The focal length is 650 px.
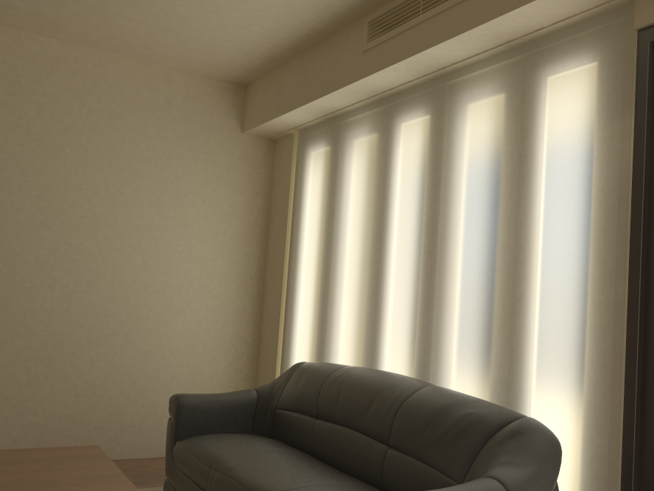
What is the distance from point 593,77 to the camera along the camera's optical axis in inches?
111

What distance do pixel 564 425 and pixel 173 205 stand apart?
3.35 metres

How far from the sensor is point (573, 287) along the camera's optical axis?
2.80m

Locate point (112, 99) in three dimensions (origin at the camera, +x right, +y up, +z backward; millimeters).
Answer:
(-1604, 1093, -4840)

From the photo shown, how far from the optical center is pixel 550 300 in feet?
9.48

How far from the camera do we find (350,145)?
14.6 feet

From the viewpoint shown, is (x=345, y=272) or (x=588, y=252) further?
(x=345, y=272)

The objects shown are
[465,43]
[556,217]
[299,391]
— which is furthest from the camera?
[299,391]

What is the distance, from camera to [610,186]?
270 centimetres

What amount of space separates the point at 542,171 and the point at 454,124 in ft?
2.31

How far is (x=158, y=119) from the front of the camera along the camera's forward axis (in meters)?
5.02

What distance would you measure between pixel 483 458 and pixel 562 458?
39 cm

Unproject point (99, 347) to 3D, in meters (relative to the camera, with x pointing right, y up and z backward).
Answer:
(-1.66, -0.75, -4.73)

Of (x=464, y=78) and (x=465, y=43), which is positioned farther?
(x=464, y=78)

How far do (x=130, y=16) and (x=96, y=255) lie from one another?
1702 mm

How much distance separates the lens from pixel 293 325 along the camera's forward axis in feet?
16.0

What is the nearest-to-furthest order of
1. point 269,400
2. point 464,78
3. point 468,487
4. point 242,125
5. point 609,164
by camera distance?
point 468,487 < point 609,164 < point 464,78 < point 269,400 < point 242,125

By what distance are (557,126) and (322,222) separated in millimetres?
2042

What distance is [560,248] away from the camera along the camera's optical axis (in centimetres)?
287

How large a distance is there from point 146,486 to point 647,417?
3.05 m

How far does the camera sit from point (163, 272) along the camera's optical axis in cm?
500

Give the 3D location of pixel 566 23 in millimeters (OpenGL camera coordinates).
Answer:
(1074, 993, -2959)

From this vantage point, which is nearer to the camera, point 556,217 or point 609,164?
point 609,164
